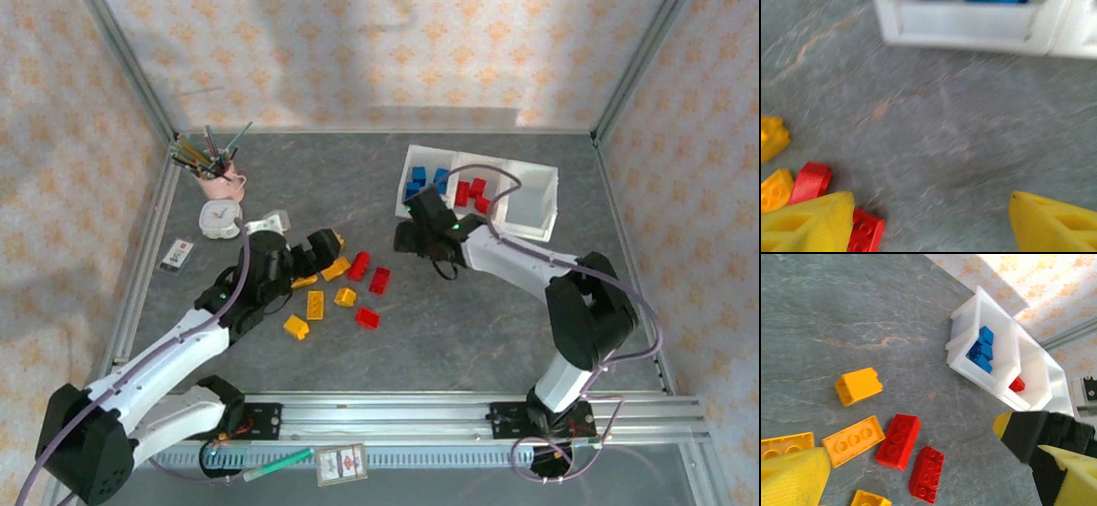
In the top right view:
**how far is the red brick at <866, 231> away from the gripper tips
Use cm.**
Approximately 9.8 centimetres.

